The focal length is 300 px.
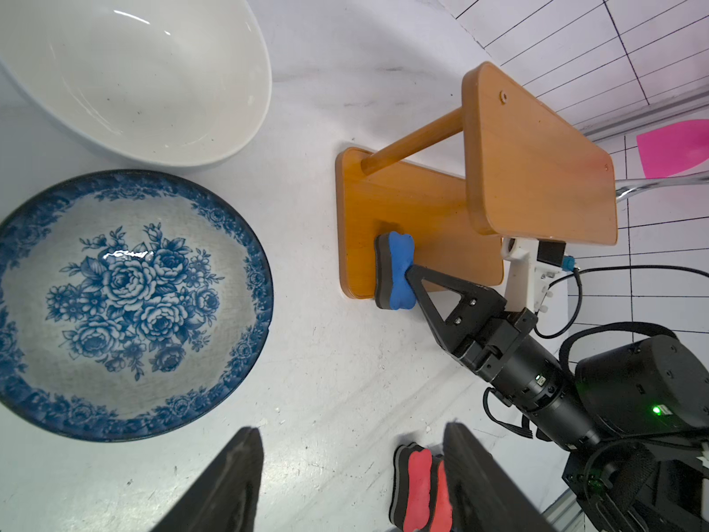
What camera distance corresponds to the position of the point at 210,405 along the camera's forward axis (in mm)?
154

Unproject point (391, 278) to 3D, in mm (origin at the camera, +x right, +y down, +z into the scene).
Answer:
(33, 11, 265)

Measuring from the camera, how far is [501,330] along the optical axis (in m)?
0.227

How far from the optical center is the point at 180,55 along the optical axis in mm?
189

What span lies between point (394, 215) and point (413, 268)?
2.95 inches

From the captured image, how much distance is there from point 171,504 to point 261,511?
0.223 ft

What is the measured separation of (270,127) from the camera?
0.244 m

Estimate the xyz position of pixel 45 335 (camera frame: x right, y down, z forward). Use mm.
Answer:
(-148, 31, 136)

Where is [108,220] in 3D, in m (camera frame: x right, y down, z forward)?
(-0.130, -0.022, 0.152)

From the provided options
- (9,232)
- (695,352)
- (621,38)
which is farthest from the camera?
(695,352)

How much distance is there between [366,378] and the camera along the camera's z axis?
0.296 metres

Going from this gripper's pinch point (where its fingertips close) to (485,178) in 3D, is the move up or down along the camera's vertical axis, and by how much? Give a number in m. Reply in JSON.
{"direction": "up", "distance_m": 0.096}

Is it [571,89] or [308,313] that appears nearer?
[308,313]

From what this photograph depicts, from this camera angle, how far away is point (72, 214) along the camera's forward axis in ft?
0.440

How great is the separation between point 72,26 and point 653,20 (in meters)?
0.689

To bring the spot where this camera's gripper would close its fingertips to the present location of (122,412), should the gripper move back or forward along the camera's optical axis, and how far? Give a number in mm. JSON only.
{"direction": "forward", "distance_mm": 47}

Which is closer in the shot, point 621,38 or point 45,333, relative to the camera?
point 45,333

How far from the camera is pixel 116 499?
0.169 metres

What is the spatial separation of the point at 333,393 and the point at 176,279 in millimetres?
163

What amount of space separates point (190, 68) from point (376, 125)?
0.611ft

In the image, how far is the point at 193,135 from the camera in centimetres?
19.2

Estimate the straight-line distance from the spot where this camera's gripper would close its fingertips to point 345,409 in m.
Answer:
0.199

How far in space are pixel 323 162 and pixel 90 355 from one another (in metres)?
0.213

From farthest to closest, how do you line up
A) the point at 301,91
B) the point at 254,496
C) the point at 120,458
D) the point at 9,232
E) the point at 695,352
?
1. the point at 695,352
2. the point at 301,91
3. the point at 120,458
4. the point at 9,232
5. the point at 254,496

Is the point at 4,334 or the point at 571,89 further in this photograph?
the point at 571,89

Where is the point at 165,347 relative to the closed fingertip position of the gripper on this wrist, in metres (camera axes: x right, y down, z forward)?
(-0.112, -0.004, 0.083)

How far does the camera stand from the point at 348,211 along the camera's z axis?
278 millimetres
